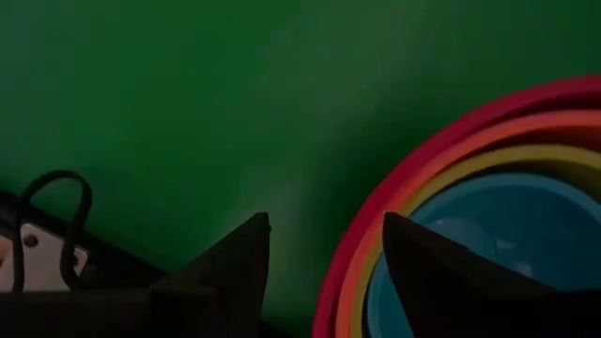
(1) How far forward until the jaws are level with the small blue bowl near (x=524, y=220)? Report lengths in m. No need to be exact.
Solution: 0.06m.
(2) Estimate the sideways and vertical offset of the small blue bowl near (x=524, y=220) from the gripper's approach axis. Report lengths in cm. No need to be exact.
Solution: 12cm to the right; 3cm down.
